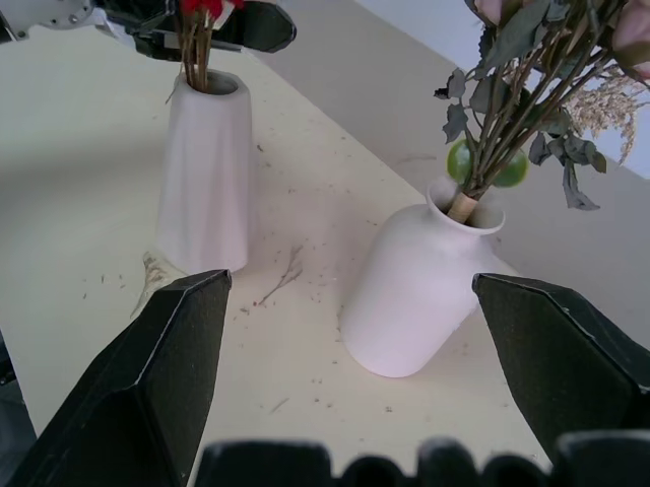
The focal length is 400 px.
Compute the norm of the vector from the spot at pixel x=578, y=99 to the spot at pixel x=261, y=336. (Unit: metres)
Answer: About 0.244 m
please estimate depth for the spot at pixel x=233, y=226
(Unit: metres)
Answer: About 0.288 m
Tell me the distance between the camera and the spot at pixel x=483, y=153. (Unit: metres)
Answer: About 0.218 m
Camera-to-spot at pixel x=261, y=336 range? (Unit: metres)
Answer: About 0.299 m
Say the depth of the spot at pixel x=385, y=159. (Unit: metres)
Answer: About 0.504 m
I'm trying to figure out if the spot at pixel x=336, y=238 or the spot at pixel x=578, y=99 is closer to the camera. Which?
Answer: The spot at pixel x=578, y=99
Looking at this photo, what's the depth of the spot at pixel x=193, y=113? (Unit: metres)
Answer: About 0.232 m
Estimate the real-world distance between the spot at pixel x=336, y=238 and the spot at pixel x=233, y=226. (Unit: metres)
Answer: About 0.126 m
